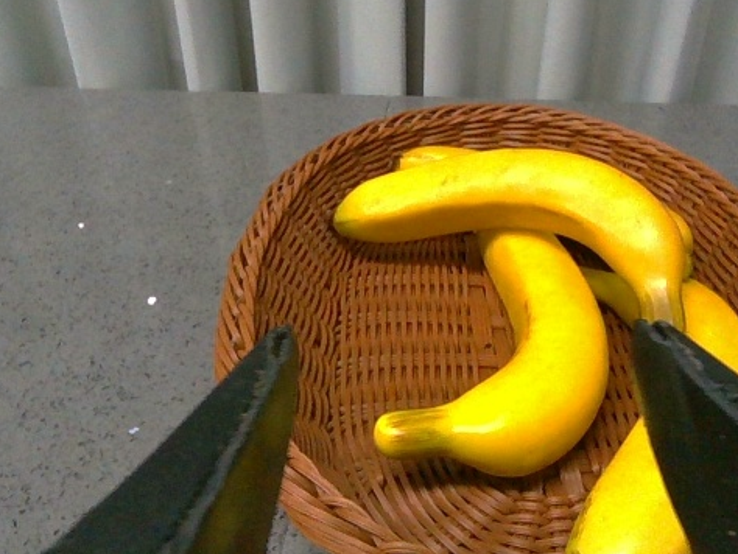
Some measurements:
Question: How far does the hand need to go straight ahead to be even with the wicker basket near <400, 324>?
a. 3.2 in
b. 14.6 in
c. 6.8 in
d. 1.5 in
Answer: c.

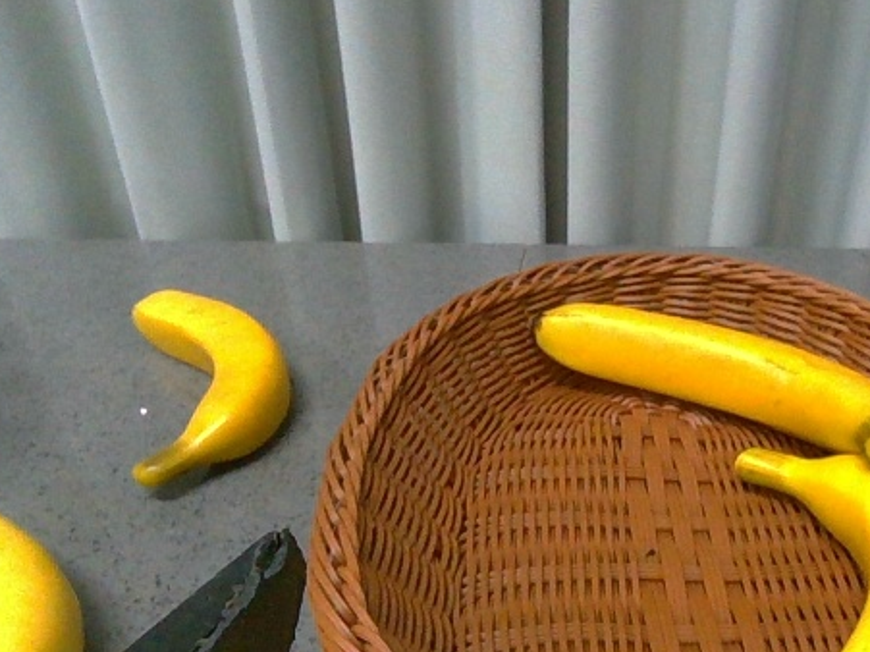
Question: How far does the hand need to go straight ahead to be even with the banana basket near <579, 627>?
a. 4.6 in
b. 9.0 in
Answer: a.

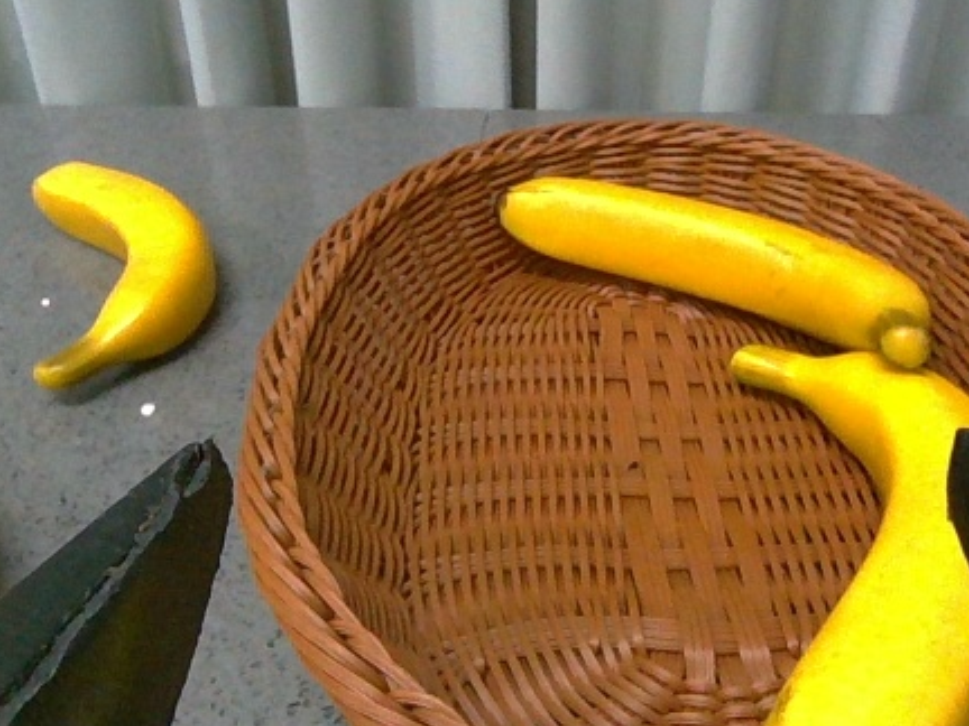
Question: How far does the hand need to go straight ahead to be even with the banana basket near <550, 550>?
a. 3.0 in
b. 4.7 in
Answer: b.

